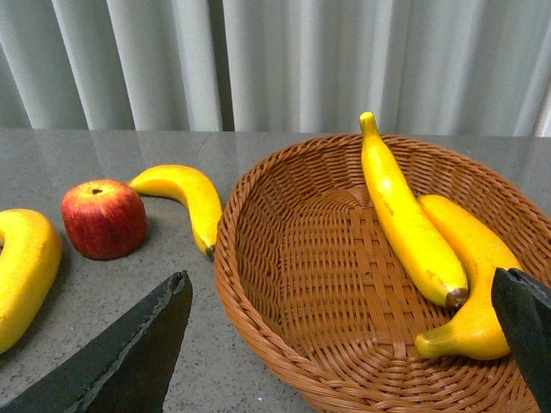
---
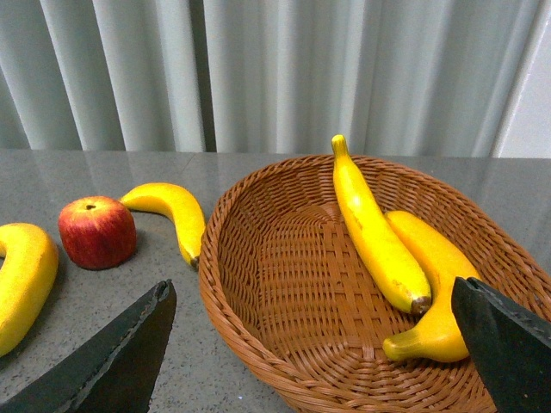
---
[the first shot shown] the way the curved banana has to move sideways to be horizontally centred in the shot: right.
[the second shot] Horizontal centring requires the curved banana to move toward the left.
